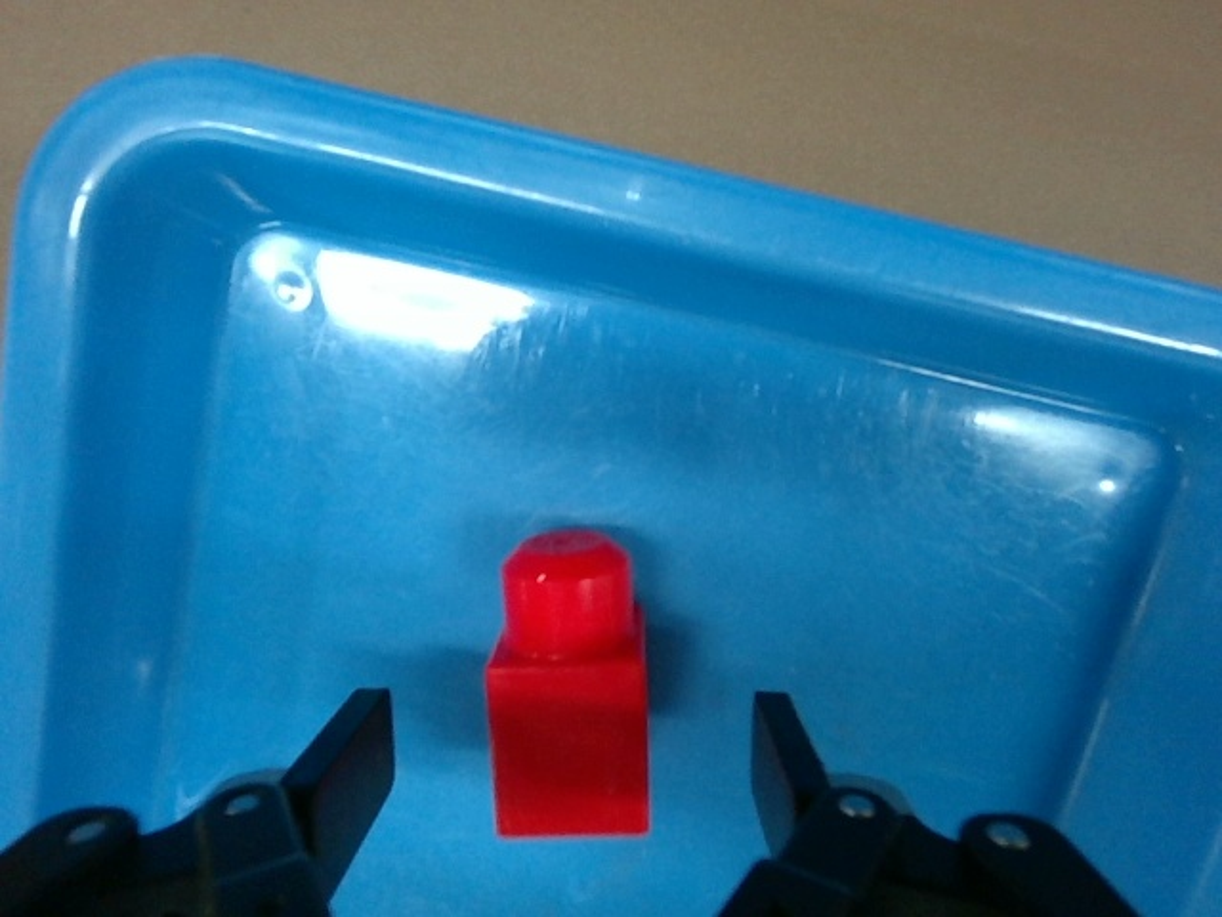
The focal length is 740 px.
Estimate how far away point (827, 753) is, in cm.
17.6
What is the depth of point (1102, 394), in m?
0.154
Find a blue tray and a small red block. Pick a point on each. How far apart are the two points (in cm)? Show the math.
Blue tray: pixel (896, 461), depth ≈ 16.4 cm
Small red block: pixel (568, 669), depth ≈ 14.2 cm
Gap in the image plane ≈ 8.2 cm
Depth gap = 16.4 − 14.2 = 2.2 cm
Total distance = √(gap in the image plane² + depth gap²) = √(8.2² + 2.2²) = 8.5 cm
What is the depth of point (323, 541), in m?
0.169
